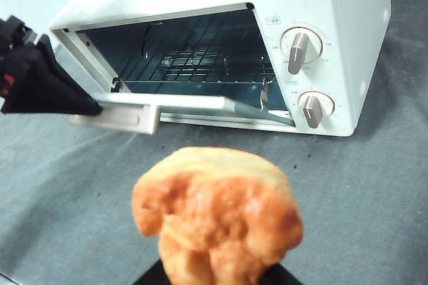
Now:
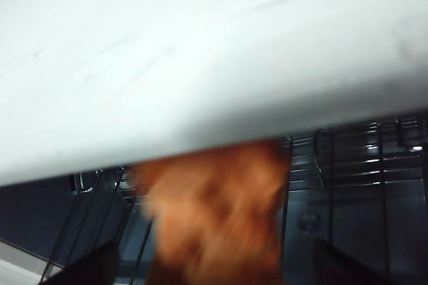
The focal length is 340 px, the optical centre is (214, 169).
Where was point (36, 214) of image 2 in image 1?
[125, 60]
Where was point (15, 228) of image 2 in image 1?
[116, 63]
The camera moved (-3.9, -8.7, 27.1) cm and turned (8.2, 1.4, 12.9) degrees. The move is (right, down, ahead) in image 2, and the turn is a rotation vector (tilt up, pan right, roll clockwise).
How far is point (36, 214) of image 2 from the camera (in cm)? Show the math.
In image 1: (125, 60)
Lens distortion: small
Without the rotation = (125, 60) rotated by (-8.2, -1.4, -12.9) degrees = (103, 133)
Parallax in y = 133 − 214 = -81 px
Pixels from centre = 133 − 169 = -36 px
Depth = (focal length × move down − pixels from centre × move ahead) ÷ parallax = (340 × (-8.7) − (-36) × 27.1) ÷ (-81) = (-2958 − (-975.6)) ÷ (-81) = -1982.4 ÷ (-81) = 24.5 cm
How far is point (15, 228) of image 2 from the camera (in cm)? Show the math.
In image 1: (116, 63)
Lens distortion: small
Without the rotation = (116, 63) rotated by (-8.2, -1.4, -12.9) degrees = (95, 138)
Parallax in y = 138 − 228 = -90 px
Pixels from centre = 138 − 169 = -31 px
Depth = (focal length × move down − pixels from centre × move ahead) ÷ parallax = (340 × (-8.7) − (-31) × 27.1) ÷ (-90) = (-2958 − (-840.1)) ÷ (-90) = -2117.9 ÷ (-90) = 23.5 cm
